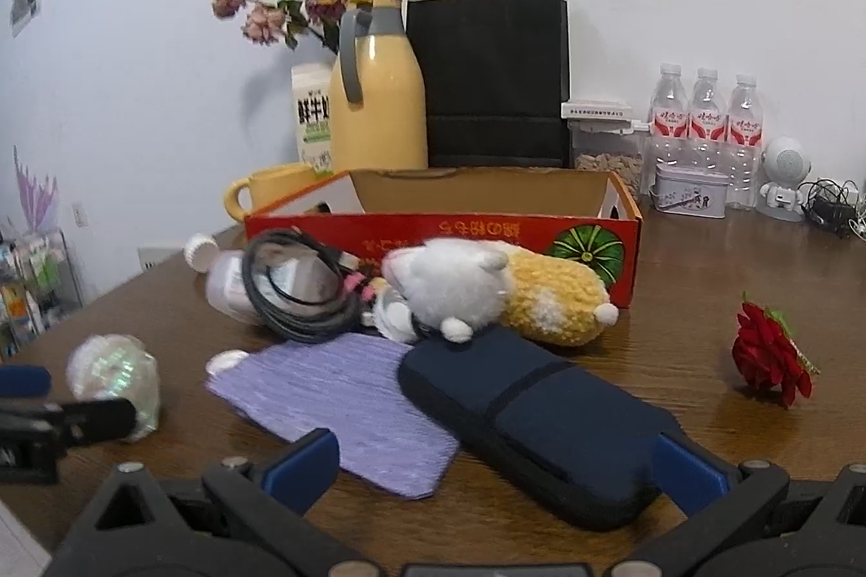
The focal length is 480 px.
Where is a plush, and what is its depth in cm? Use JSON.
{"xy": [458, 286], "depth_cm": 23.0}
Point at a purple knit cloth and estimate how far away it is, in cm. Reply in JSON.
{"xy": [340, 385], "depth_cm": 24.6}
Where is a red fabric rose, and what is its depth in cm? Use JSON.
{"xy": [767, 359], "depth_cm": 23.4}
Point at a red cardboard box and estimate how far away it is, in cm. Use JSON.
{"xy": [386, 198], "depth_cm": 57.4}
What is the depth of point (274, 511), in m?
0.069
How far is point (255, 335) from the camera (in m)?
0.329
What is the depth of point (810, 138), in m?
0.649
